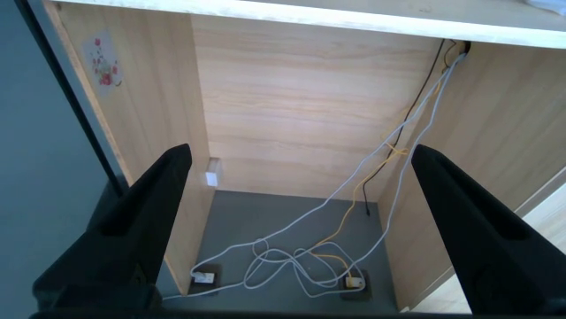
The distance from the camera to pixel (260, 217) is 123.0 cm.
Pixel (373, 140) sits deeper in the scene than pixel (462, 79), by 27.5 cm.
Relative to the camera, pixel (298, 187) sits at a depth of 127.4 cm.
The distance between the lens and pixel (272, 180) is 125.1 cm.
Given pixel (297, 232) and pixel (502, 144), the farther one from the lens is pixel (297, 232).
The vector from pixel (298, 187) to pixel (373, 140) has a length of 38.1 cm.
